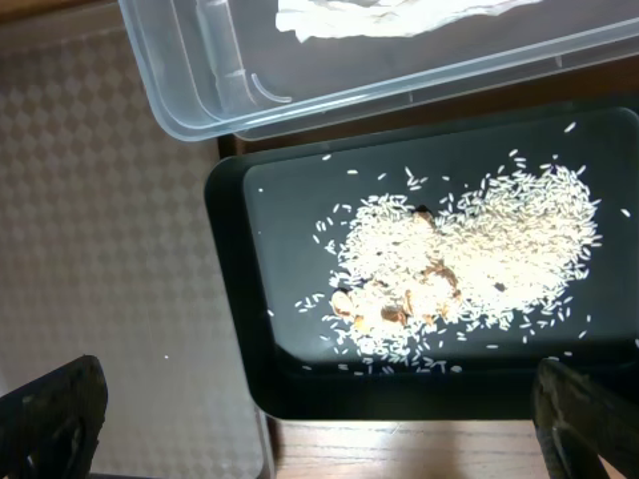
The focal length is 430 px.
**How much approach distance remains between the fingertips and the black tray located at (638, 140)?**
177 millimetres

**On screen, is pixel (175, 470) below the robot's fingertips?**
Yes

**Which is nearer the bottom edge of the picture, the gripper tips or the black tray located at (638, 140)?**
The gripper tips

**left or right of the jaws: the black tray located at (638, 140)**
Right

